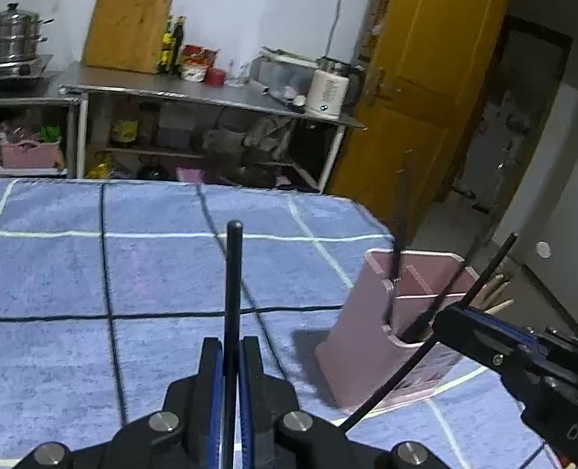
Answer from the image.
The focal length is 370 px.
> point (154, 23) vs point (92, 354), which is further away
Point (154, 23).
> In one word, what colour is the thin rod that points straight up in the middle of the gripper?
Black
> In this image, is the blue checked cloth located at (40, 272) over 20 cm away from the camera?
Yes.
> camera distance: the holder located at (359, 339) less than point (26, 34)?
Yes.
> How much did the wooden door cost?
Can't tell from the photo.
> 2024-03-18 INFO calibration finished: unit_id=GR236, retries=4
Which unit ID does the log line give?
GR236
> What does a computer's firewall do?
It monitors network traffic and blocks connections that its rules don't allow.
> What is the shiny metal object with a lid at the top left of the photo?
It is a metal cooking pot.
